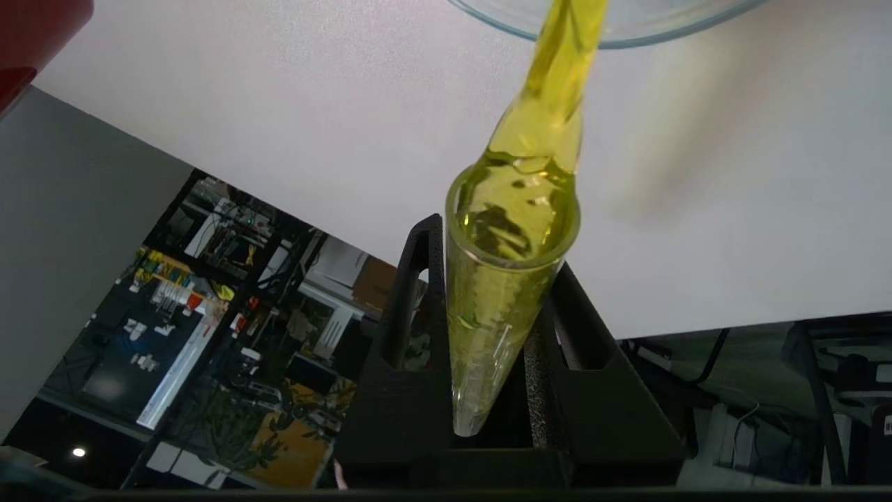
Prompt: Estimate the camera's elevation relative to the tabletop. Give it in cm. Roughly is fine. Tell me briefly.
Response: The lens's height over the tabletop is 12 cm.

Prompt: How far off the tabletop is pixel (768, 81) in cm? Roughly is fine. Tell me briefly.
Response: Measured up from the tabletop, pixel (768, 81) is at 0 cm.

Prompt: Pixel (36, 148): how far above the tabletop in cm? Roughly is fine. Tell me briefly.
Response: Relative to the tabletop, the height of pixel (36, 148) is 5 cm.

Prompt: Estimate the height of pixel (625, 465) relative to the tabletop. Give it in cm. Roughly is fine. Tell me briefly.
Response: Pixel (625, 465) is 11 cm above the tabletop.

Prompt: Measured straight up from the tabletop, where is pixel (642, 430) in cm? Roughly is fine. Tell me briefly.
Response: Pixel (642, 430) is 11 cm above the tabletop.

